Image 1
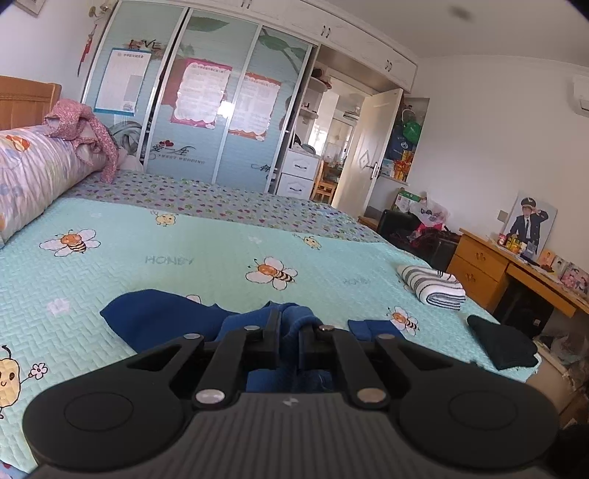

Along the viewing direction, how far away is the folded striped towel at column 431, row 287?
2.7 feet
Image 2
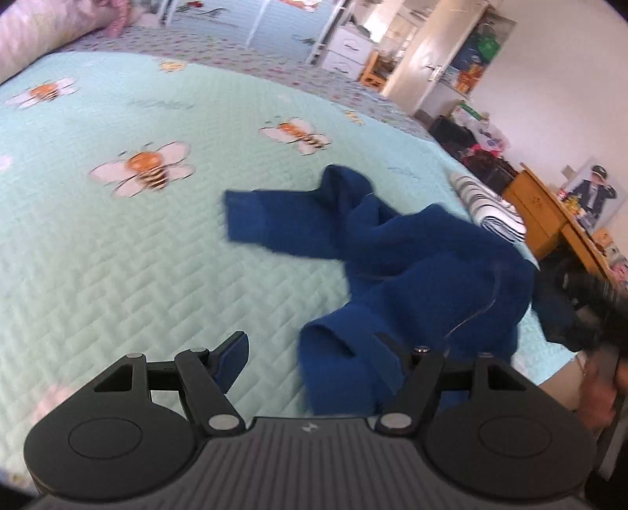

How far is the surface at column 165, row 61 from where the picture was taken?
2.0 feet
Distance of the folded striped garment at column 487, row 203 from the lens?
2.2 feet
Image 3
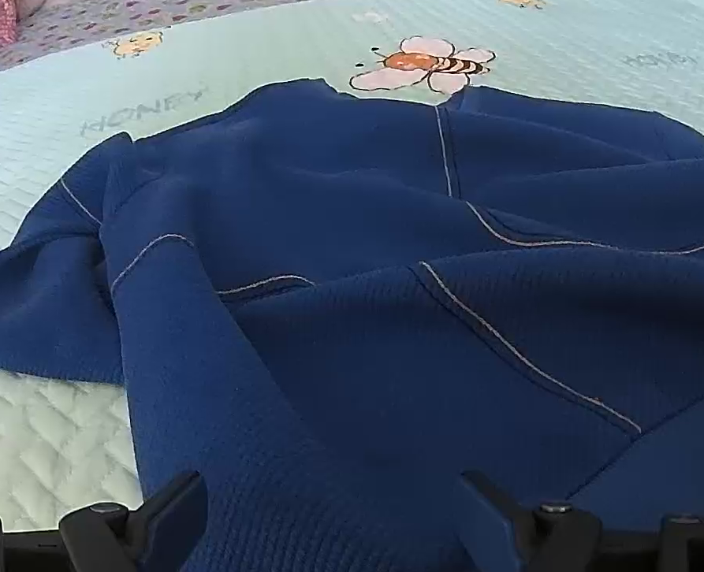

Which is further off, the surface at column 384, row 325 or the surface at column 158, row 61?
the surface at column 158, row 61
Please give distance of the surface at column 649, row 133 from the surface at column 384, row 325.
0.9 feet
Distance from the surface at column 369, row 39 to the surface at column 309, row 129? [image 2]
7.0 feet
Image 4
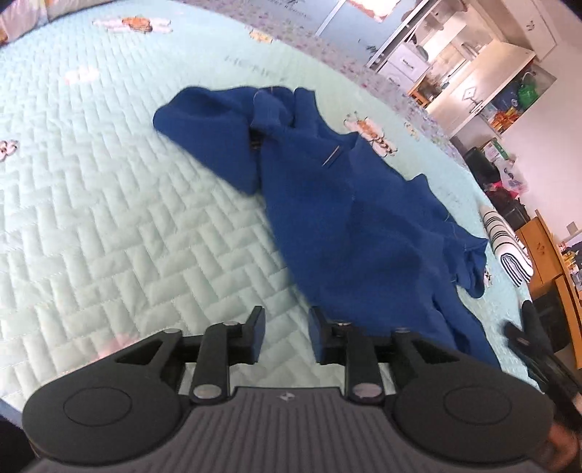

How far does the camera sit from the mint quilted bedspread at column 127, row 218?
0.6 feet
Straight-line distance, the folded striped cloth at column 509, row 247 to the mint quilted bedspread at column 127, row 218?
2.8 feet
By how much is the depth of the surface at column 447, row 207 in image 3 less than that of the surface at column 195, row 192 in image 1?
3.4 feet
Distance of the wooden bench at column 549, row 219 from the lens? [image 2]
3.8 feet
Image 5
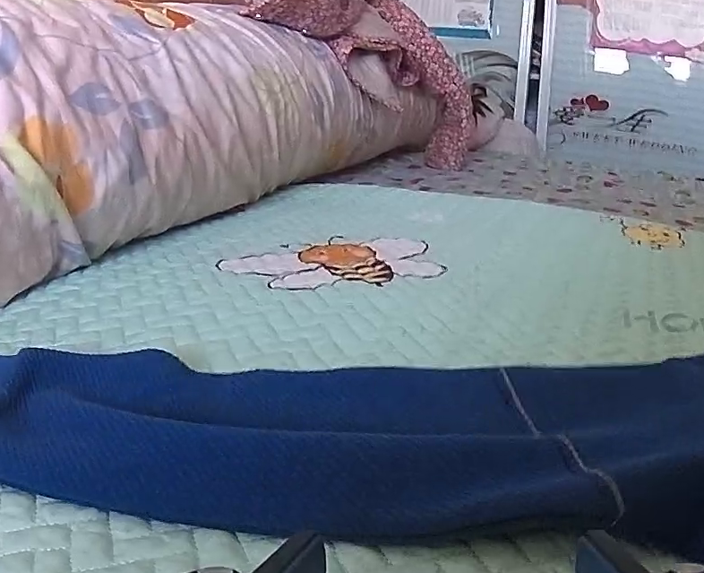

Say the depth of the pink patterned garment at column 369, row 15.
3.5 feet
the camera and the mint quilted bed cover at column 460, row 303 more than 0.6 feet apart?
yes
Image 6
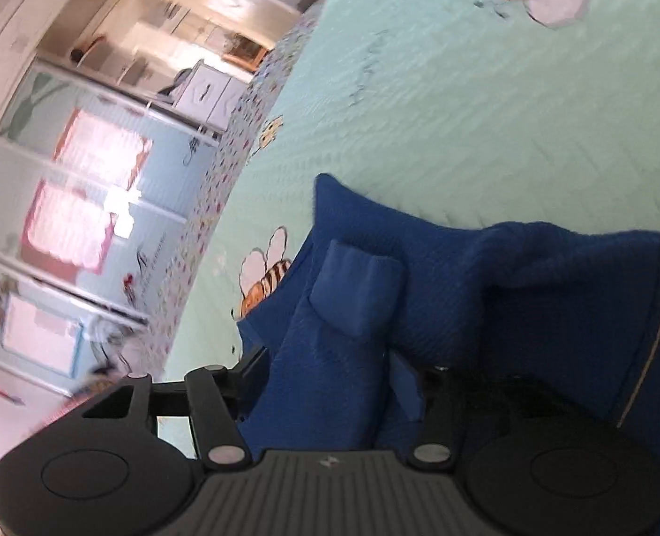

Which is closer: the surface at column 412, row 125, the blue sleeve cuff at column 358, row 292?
the blue sleeve cuff at column 358, row 292
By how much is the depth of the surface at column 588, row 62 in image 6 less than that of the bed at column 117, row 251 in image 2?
0.4 feet
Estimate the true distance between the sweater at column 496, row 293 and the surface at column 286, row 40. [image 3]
1.8 feet
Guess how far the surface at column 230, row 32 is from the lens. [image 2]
5.4 feet
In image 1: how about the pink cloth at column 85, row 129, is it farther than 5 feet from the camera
no
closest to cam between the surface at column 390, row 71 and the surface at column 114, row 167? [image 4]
the surface at column 114, row 167
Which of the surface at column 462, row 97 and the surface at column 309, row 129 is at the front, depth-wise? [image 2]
the surface at column 309, row 129
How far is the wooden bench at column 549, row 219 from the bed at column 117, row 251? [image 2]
5.8 feet
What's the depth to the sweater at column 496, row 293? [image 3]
0.7 feet
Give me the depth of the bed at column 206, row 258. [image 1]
2.4 feet
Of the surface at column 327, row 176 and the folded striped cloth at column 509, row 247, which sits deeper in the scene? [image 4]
the folded striped cloth at column 509, row 247
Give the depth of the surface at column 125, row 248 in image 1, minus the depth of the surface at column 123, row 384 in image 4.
1.9 feet
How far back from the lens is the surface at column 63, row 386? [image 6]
5.9 feet
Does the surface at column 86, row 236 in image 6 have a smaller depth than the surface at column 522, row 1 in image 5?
yes
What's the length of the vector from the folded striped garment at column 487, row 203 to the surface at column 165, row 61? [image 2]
3.2 feet
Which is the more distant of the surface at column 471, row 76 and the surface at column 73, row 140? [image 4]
the surface at column 471, row 76
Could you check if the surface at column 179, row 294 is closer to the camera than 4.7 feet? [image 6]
yes
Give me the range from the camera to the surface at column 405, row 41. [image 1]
7.3 feet
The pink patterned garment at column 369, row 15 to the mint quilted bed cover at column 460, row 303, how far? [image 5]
2.5 feet
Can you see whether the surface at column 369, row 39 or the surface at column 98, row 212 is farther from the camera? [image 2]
the surface at column 369, row 39
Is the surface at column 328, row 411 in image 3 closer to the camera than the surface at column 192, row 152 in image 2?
yes
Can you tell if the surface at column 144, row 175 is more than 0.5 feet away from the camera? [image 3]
yes
